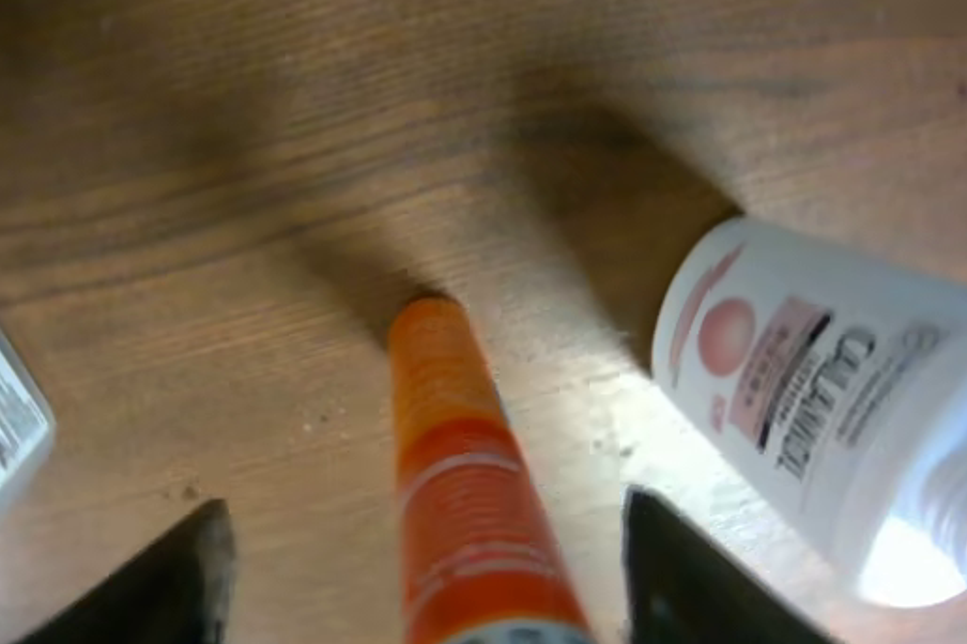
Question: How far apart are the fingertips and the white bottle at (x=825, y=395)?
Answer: 9.5 cm

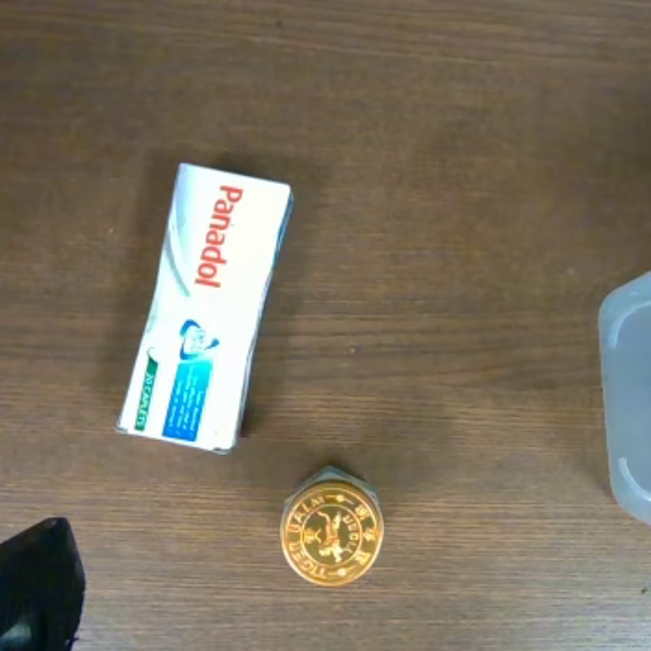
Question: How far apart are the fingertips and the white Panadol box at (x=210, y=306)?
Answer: 18.4 cm

